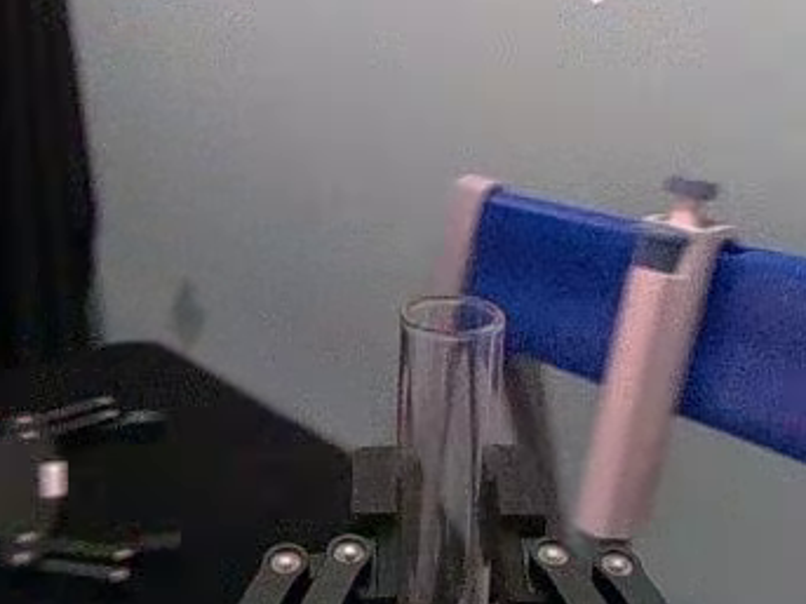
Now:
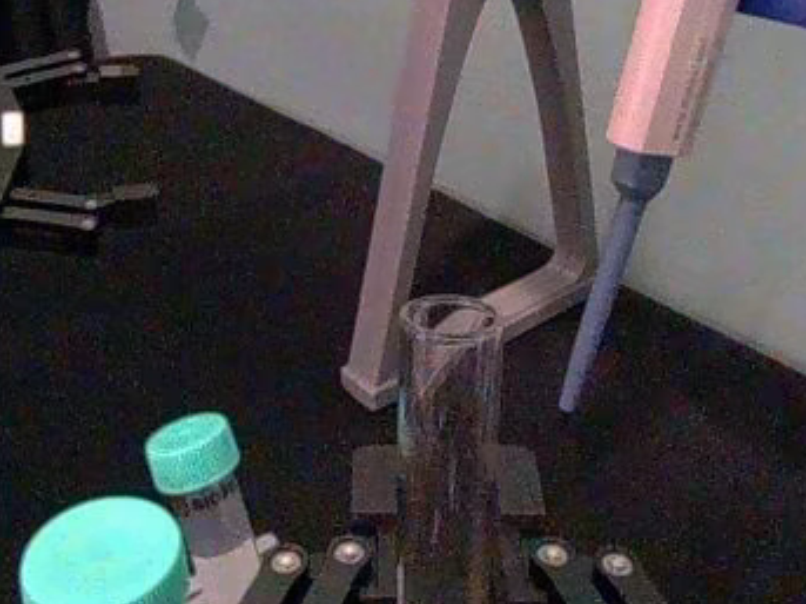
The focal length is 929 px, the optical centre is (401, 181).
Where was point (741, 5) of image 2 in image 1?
[681, 410]
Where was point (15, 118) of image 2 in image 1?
[56, 469]
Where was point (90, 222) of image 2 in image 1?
[120, 573]
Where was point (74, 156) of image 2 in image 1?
[78, 455]
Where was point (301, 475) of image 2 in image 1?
out of view
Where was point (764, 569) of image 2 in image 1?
out of view
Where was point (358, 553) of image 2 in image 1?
on the gripper
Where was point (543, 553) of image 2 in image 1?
on the gripper
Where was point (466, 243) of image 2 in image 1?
hidden
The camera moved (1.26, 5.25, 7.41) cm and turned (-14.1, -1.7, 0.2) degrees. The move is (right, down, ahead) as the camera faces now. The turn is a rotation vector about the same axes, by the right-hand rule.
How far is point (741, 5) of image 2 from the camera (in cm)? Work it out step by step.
Same point in image 1: (681, 410)
Lens distortion: small
Corrected for the turn = (681, 410) rotated by (14.1, 1.7, -0.2) degrees = (703, 177)
Parallax in y = 177 - 5 = 172 px
Pixels from centre = 177 - 181 = -4 px
Depth = (focal length · move down - pixels from centre · move ahead) / parallax = (929 · 5.25 - (-4) · 7.41) / 172 = (4877.25 - (-29.64)) / 172 = 4906.89 / 172 = 28.5 cm
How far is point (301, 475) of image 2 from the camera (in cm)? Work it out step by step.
Same point in image 1: out of view, so can't triangulate
Estimated depth ≈ 38.9 cm
